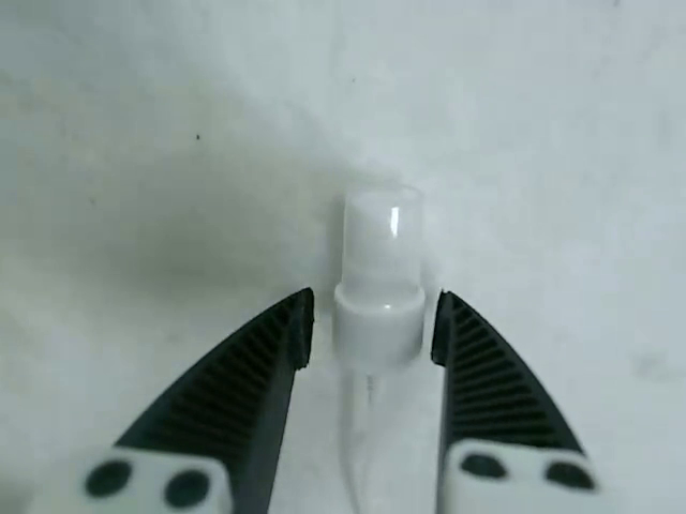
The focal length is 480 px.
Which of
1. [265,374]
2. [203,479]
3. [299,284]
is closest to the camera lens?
[203,479]

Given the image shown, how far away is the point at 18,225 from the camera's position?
15.0 centimetres

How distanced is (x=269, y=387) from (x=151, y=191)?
0.250 ft

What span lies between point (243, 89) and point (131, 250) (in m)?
0.06

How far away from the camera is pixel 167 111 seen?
0.13m

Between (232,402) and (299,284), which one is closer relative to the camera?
(232,402)

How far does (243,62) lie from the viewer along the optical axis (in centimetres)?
12.8

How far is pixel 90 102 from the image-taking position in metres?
0.13

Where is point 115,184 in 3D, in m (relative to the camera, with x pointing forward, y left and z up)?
(0.143, 0.070, 0.022)

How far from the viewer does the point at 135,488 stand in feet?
0.23

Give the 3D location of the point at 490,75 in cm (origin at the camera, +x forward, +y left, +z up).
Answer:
(12.8, -3.6, 4.8)

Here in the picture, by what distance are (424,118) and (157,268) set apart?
9.5 centimetres

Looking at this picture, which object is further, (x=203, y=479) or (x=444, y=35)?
(x=444, y=35)

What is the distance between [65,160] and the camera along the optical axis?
0.14 metres

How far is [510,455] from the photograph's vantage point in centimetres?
7.9

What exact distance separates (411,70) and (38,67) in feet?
0.33

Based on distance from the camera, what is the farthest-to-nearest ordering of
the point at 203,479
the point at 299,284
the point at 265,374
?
1. the point at 299,284
2. the point at 265,374
3. the point at 203,479

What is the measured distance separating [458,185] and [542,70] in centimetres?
3.7

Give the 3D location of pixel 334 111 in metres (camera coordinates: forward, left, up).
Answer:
(0.133, 0.005, 0.040)

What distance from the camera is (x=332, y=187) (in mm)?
143

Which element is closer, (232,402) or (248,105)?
(232,402)

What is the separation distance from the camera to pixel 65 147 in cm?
13.9

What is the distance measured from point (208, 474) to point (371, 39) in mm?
107
